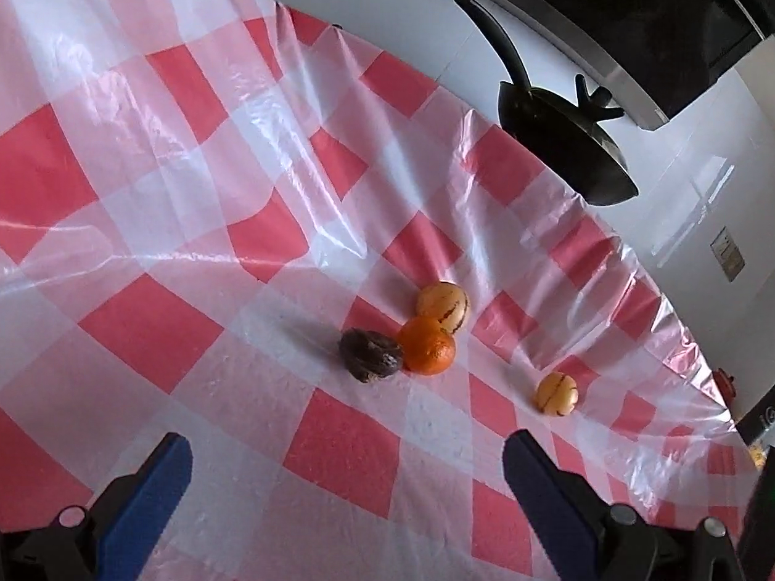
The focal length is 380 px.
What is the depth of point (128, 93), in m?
0.119
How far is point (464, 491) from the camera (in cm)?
20.2
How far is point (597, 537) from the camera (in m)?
0.058
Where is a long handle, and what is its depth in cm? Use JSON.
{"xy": [489, 25], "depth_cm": 31.1}
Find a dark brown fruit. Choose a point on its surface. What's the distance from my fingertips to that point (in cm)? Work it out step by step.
Where the fingertips would meet: pixel (348, 429), depth ≈ 13.1 cm
Dark brown fruit: pixel (369, 353), depth ≈ 20.5 cm
Forward = object depth - fingertip depth = 20.5 - 13.1 = 7.4 cm
Right of the fingertips ≈ 1.1 cm
Down from the fingertips ≈ -2.2 cm
Distance = sqrt(forward^2 + right^2 + down^2) = sqrt(7.4^2 + 1.1^2 + (-2.2)^2) = 7.8 cm
